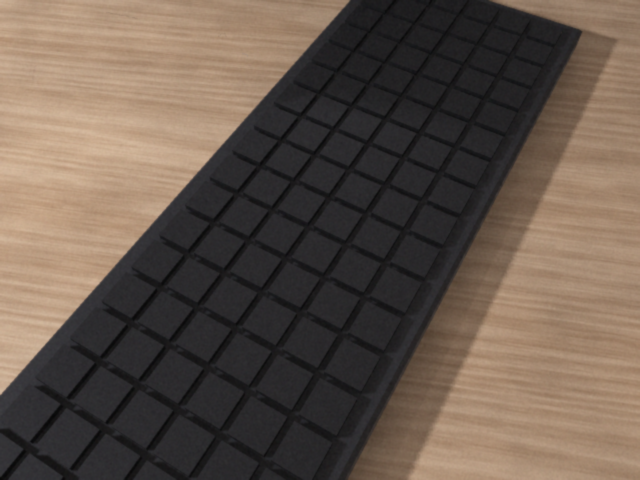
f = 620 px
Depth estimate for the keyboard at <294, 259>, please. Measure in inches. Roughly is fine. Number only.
11
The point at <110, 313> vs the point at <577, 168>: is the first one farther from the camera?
No.
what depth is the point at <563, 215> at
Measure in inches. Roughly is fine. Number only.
12
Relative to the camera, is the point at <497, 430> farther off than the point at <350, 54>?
No.
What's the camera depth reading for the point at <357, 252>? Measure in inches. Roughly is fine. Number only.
11
